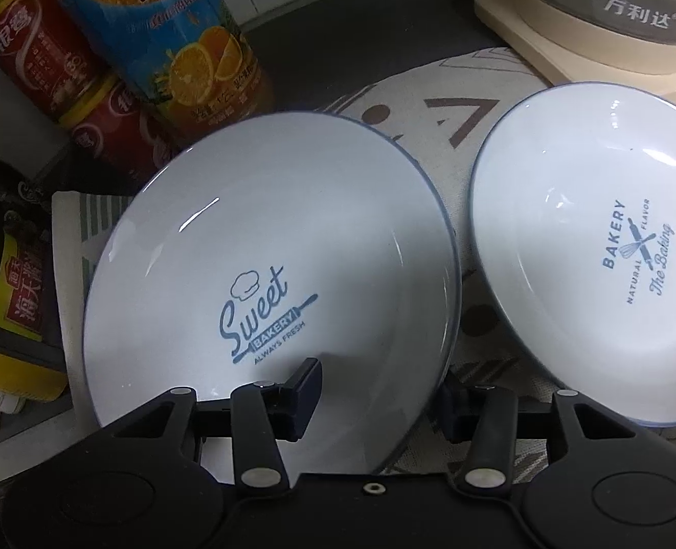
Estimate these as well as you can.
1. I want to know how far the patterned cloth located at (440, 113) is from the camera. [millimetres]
215 mm
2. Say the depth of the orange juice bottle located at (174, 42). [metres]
0.17 m
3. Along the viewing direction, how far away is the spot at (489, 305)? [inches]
7 in
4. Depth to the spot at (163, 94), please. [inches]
8 in
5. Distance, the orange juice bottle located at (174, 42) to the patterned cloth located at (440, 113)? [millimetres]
165 mm
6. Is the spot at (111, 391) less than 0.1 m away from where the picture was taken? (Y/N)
N
